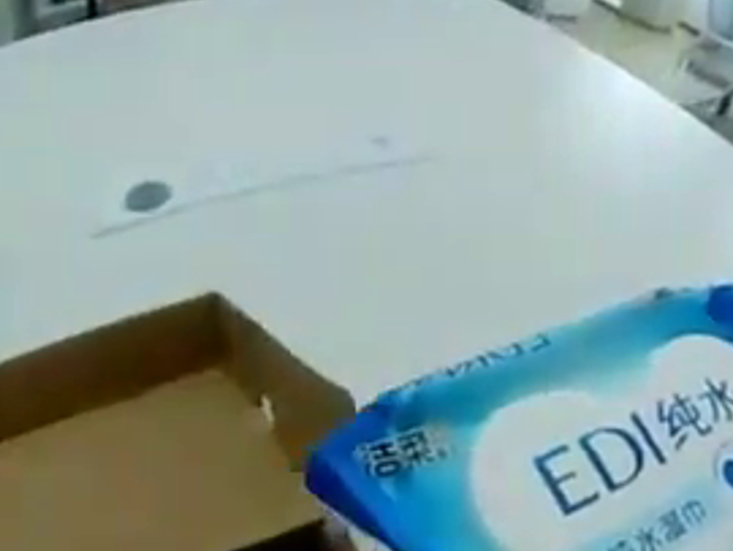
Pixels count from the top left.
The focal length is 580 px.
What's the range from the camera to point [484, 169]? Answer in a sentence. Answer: The distance from the camera to point [484, 169] is 0.503 m.
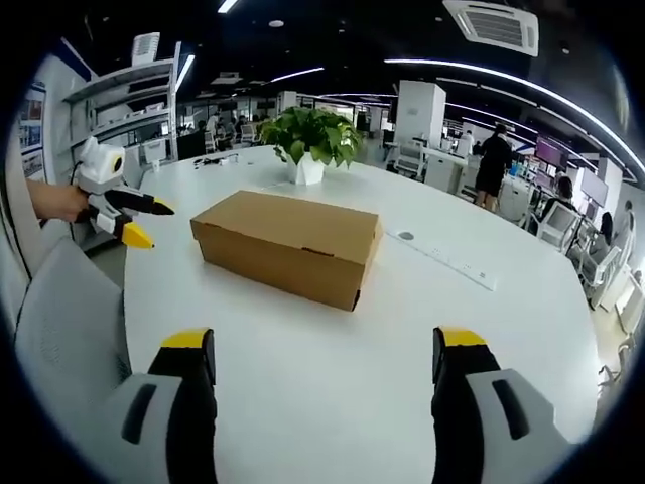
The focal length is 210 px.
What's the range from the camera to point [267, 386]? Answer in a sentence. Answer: The distance from the camera to point [267, 386] is 0.187 m.
